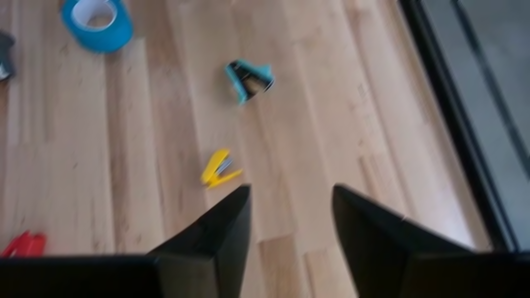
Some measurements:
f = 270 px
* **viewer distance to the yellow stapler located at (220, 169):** 0.275 metres
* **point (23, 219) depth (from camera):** 0.242 metres
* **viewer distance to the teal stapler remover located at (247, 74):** 0.307 metres
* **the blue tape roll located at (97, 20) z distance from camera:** 0.307 metres
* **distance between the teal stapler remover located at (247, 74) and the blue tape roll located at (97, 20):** 0.186 metres
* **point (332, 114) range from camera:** 0.329 metres
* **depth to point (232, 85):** 0.316 metres
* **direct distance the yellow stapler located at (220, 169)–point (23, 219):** 0.183 metres
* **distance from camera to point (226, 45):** 0.330 metres
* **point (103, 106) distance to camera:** 0.282 metres
